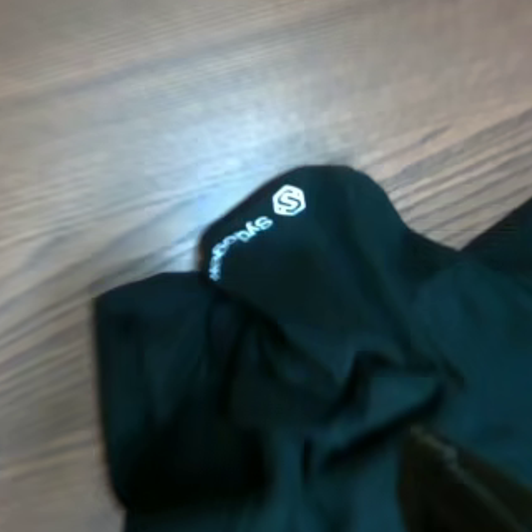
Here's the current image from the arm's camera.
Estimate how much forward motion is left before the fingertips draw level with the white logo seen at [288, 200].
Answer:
22.1 centimetres.
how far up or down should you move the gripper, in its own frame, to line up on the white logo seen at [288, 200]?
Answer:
3.8 centimetres down.
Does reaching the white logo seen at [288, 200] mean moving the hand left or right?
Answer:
Right.
